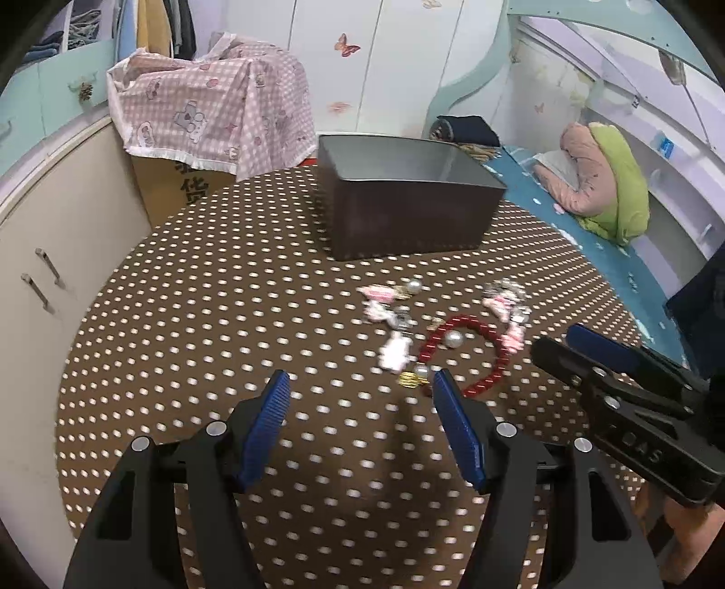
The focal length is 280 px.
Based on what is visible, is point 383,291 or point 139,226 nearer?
point 383,291

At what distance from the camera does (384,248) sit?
216 millimetres

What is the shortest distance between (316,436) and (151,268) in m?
0.187

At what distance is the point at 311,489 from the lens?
0.114m

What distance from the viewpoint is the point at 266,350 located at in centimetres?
15.8

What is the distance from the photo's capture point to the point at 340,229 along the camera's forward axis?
19.1 cm

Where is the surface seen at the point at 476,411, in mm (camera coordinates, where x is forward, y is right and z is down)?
(84, 38, 36)

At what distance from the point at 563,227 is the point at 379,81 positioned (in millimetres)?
1139

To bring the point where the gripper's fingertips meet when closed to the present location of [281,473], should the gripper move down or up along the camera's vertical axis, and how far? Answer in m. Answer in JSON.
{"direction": "down", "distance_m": 0.049}

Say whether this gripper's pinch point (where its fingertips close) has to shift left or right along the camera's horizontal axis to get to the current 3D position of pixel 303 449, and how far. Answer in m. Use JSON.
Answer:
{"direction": "left", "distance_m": 0.030}

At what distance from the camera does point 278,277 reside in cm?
19.4

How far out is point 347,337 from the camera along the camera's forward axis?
0.172 m

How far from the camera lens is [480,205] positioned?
20.3 centimetres

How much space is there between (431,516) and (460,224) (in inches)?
8.24

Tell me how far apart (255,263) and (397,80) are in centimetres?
147.7

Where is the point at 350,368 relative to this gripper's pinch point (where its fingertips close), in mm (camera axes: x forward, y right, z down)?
(29, -7, 2)

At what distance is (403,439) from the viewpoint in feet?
0.449

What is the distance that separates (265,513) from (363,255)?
0.608ft

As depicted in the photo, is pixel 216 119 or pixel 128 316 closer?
pixel 128 316

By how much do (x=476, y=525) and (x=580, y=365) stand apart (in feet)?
0.333

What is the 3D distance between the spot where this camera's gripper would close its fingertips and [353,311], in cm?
6.2

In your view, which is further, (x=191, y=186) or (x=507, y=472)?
(x=191, y=186)

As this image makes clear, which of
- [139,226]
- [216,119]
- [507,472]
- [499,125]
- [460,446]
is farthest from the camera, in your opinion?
[499,125]

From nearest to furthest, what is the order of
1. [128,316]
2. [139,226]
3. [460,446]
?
1. [460,446]
2. [128,316]
3. [139,226]

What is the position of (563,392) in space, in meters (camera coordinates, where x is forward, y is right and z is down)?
(0.163, 0.149, 0.066)

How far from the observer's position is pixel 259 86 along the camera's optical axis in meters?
0.535

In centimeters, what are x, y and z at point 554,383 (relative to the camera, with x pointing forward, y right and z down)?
(16.7, 14.2, 5.9)
